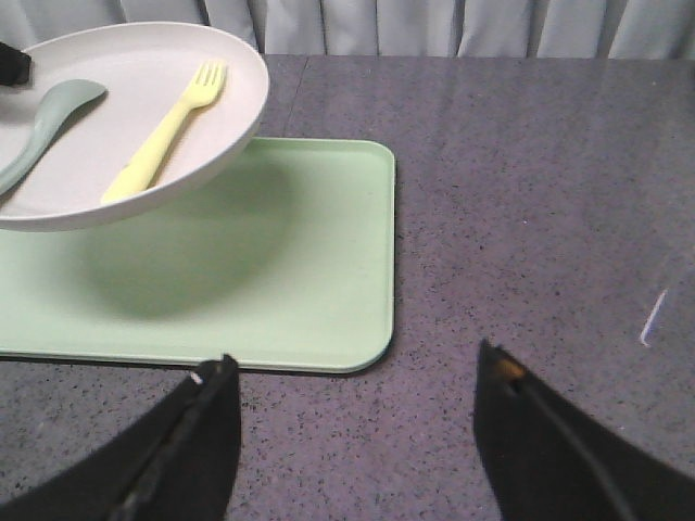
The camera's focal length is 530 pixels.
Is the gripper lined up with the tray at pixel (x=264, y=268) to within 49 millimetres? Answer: no
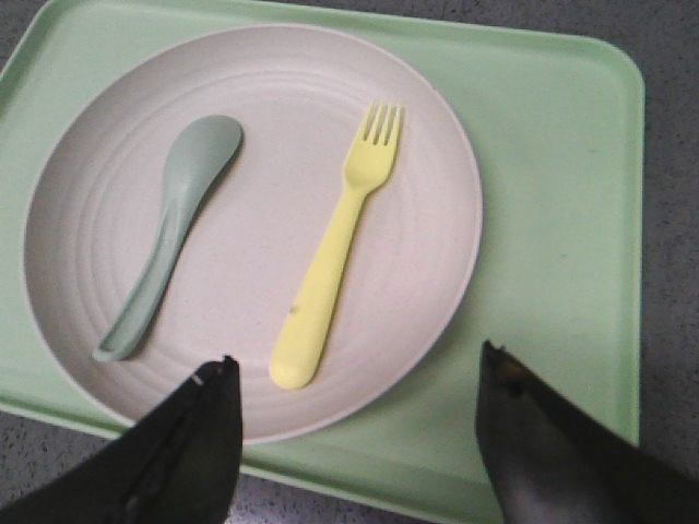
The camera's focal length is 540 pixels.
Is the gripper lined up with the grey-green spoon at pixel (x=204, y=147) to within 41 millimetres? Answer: no
